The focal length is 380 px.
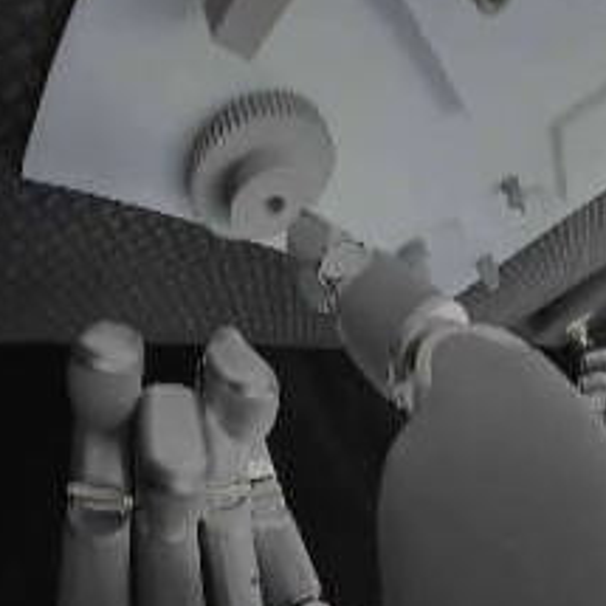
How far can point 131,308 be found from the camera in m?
0.207

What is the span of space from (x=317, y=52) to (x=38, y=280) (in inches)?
5.65

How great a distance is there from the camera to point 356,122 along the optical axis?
158mm

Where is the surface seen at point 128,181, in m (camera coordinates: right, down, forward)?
(-0.067, -0.039, 0.139)

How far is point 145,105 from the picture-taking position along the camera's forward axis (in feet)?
0.387

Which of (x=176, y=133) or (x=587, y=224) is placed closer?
(x=176, y=133)

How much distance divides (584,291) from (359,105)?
146.4 cm

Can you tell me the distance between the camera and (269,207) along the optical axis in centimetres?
14.9

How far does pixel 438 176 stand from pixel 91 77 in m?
0.177

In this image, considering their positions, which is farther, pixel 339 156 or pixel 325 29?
pixel 339 156

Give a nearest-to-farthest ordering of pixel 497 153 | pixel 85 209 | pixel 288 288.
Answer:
pixel 85 209 < pixel 497 153 < pixel 288 288

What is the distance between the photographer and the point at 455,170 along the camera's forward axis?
20.9 cm

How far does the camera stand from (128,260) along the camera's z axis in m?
0.177

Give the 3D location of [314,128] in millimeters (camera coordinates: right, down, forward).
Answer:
(4, -53, 141)

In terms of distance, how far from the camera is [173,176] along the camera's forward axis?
0.146m

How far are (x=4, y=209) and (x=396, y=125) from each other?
165 mm

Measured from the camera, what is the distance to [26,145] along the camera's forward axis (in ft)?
0.362

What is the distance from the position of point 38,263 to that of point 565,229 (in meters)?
0.459

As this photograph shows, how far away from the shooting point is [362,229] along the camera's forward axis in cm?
22.8

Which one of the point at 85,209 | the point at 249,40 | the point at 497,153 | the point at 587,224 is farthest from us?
the point at 587,224

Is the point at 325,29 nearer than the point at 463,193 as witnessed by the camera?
Yes

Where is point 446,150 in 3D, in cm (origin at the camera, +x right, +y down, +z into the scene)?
(7.5, -6.8, 19.2)

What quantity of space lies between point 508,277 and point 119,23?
17.62 inches
